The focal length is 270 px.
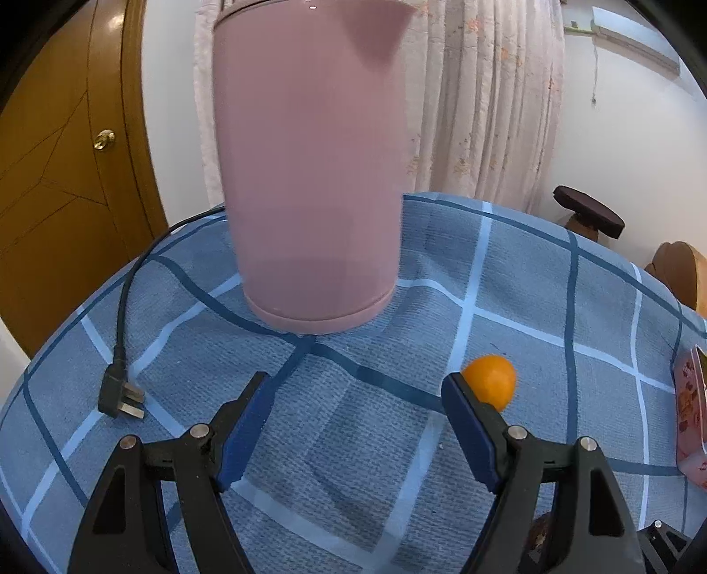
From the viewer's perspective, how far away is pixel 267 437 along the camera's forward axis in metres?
0.136

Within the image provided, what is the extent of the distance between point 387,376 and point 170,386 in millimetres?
152

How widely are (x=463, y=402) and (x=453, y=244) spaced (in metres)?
0.189

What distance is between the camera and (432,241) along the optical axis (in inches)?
10.13

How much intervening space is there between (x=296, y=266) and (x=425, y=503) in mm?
156

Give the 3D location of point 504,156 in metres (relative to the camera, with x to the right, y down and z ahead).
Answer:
(0.942, -0.939, 1.353)

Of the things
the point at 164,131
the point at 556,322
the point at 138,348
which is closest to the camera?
the point at 138,348

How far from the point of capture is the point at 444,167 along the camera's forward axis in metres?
1.109

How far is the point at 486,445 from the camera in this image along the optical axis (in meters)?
0.068

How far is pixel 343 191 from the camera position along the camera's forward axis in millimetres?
141

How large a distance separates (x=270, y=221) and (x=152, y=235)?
2.685ft

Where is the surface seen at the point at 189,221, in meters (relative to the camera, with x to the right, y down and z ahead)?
(-0.229, -0.113, 0.309)

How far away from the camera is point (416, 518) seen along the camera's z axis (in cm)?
10.3

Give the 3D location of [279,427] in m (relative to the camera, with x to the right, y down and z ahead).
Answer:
(-0.045, 0.071, 0.142)

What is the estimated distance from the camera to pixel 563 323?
199 millimetres

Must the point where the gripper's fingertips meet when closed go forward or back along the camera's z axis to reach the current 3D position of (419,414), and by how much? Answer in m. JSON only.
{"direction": "forward", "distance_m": 0.020}

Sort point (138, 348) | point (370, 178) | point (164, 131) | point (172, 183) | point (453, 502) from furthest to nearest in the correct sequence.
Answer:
point (172, 183) > point (164, 131) > point (138, 348) > point (370, 178) > point (453, 502)

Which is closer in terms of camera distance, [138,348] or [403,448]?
[403,448]

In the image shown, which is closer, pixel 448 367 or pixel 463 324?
pixel 448 367

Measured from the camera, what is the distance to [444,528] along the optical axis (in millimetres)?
98

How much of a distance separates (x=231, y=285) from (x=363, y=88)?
19.7 cm

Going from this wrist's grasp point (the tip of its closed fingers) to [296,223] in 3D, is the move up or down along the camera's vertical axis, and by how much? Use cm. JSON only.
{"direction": "up", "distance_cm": 8.1}

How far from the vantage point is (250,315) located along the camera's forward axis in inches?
8.19

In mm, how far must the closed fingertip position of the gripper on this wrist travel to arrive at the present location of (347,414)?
37

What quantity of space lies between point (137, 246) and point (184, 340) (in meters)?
0.751

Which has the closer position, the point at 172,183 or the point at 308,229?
the point at 308,229

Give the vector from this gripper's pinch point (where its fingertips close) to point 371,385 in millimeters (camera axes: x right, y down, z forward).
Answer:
(10, 17, 36)
